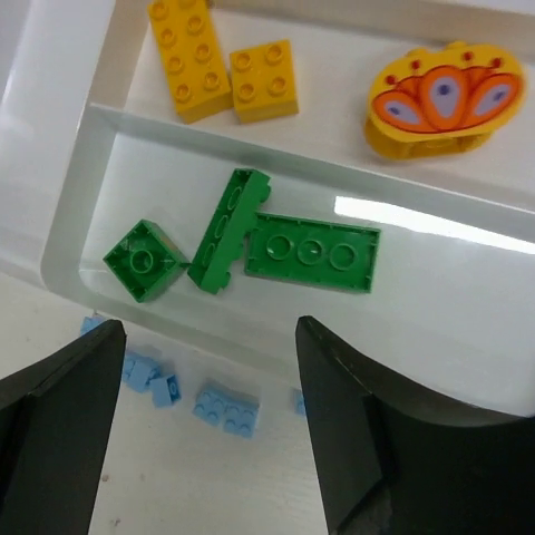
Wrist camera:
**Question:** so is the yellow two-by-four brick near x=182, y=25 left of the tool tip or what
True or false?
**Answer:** True.

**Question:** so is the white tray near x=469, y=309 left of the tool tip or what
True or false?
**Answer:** False.

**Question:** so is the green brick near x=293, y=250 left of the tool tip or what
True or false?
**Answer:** False.

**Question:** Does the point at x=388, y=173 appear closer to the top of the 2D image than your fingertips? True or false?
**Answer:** True.

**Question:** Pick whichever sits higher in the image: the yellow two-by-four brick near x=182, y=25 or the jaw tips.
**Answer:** The yellow two-by-four brick near x=182, y=25 is higher in the image.

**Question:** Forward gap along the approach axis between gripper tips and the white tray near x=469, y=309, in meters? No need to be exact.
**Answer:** Around 0.04 meters forward.

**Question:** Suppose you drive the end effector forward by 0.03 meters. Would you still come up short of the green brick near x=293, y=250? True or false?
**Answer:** True.

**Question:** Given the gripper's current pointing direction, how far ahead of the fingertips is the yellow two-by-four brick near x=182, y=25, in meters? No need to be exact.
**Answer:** Approximately 0.17 meters.

